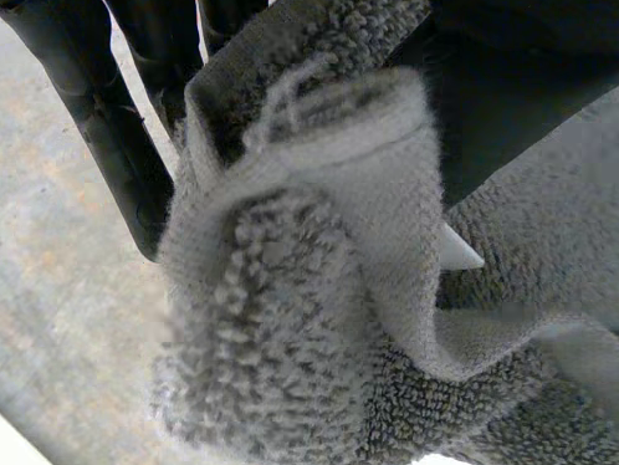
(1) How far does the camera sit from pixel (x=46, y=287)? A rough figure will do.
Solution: About 62 cm.
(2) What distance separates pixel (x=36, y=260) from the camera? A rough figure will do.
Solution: I'd estimate 62 cm.
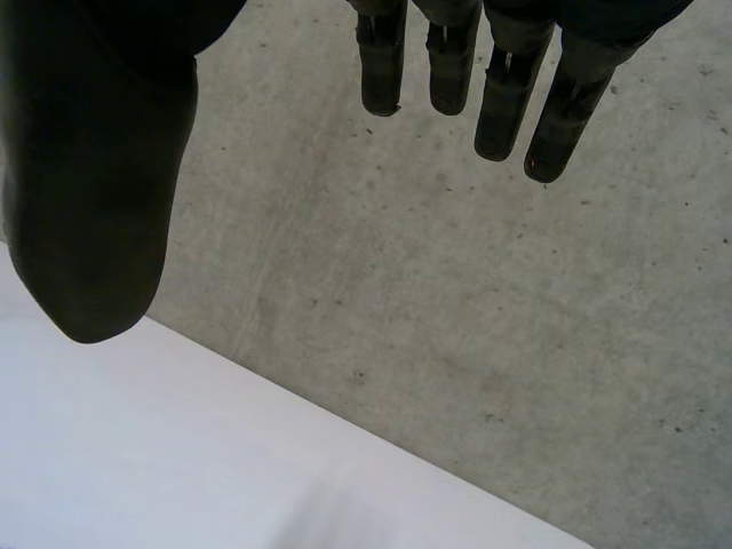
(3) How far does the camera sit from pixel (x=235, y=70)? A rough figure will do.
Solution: About 71 cm.
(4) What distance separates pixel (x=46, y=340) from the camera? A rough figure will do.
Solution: I'd estimate 59 cm.
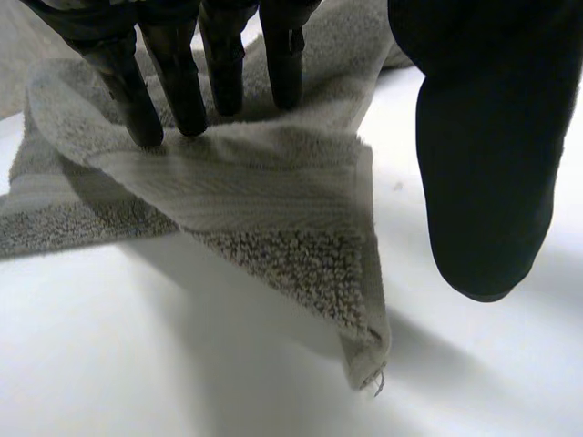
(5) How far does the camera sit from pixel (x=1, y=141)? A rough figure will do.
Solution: About 54 cm.
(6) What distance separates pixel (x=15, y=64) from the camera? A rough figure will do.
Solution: I'd estimate 62 cm.
